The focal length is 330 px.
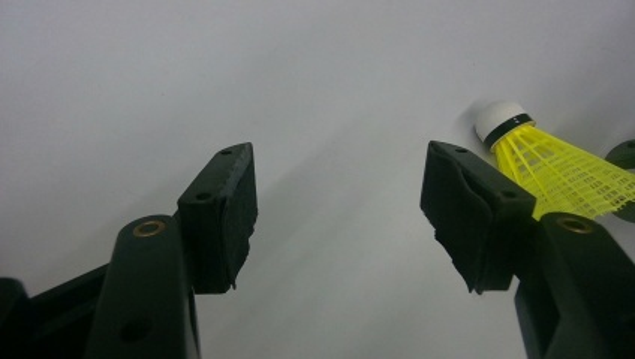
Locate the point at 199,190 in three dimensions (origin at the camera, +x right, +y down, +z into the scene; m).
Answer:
(-0.029, 0.003, 0.079)

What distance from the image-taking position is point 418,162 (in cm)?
19.1

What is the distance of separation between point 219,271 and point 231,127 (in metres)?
0.114

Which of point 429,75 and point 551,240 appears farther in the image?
point 429,75

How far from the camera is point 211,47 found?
0.610 feet

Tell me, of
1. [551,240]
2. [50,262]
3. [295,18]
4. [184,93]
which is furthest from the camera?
[295,18]

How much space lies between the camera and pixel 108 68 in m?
0.173

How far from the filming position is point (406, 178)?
187 millimetres

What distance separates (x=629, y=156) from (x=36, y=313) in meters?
0.241

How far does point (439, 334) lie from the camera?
0.171 m

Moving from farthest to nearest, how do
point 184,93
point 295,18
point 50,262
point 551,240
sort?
point 295,18 > point 184,93 > point 50,262 > point 551,240

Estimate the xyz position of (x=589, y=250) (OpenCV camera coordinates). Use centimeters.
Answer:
(5.3, 1.4, 6.3)

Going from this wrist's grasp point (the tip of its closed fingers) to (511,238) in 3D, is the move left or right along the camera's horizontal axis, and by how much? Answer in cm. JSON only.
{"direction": "right", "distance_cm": 4.0}

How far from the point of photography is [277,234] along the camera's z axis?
0.169 meters

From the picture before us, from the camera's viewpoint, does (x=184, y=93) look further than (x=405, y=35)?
No

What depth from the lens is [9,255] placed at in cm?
14.6

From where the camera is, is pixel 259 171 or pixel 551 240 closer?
pixel 551 240

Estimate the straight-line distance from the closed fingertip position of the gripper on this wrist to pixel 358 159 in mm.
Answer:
80

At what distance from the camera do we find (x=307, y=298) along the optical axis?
16.4cm

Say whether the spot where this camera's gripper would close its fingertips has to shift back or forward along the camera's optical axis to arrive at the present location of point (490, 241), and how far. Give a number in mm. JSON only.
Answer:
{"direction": "back", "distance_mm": 33}

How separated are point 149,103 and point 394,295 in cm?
16.6

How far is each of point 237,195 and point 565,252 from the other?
0.073 metres

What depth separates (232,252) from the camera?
0.081m

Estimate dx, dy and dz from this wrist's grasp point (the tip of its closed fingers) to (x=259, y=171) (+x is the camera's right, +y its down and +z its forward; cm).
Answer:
(-3.6, 0.0, 6.7)

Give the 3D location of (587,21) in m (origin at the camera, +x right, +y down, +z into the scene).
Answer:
(0.201, -0.118, 0.240)

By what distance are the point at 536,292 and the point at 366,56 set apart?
16.9 cm

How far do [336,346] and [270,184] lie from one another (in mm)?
88
